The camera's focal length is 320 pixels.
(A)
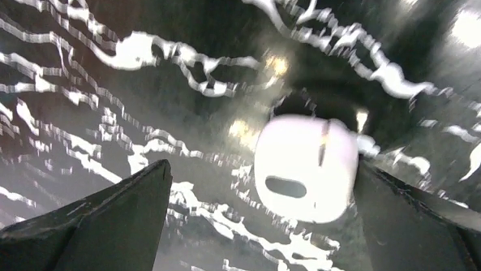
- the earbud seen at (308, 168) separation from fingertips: 0.029 m
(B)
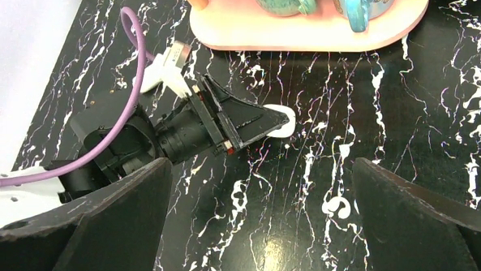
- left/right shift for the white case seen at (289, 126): right 0.041 m
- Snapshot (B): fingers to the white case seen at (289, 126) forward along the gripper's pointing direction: 0.210 m
